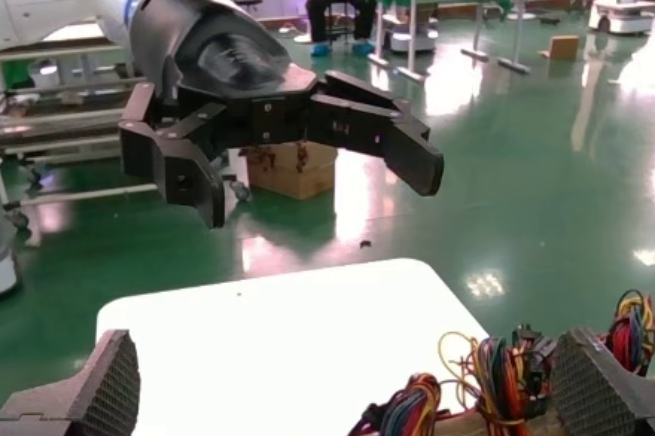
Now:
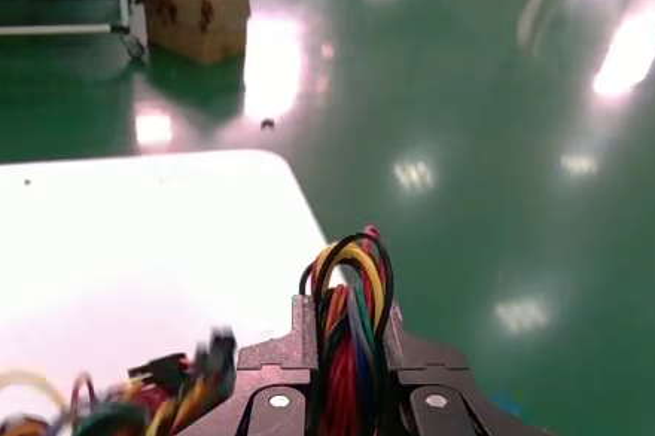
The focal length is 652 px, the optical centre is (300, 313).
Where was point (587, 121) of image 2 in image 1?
out of view
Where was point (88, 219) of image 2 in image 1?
[290, 316]
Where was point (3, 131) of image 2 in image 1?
[142, 270]
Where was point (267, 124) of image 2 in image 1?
[365, 244]
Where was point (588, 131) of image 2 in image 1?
out of view
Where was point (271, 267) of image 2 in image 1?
[436, 338]
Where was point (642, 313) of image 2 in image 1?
out of view
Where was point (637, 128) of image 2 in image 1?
out of view
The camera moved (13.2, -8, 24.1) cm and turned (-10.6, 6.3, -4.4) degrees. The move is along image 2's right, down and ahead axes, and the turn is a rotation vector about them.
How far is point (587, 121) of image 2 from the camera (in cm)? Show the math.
Match in image 1: out of view, so can't triangulate
Depth by eye ≈ 257.2 cm
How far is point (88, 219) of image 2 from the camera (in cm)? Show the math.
Match in image 1: (290, 316)
Lens distortion: small
Without the rotation = (290, 316) rotated by (10.6, -6.3, 4.4) degrees = (221, 190)
Parallax in x = 221 - 88 = 133 px
Pixels from centre = 221 - 300 = -79 px
Depth = (focal length × move right - pixels from centre × move ahead) / parallax = (652 × 13.2 - (-79) × 24.1) / 133 = (8606.4 - (-1903.9)) / 133 = 10510.3 / 133 = 79.0 cm
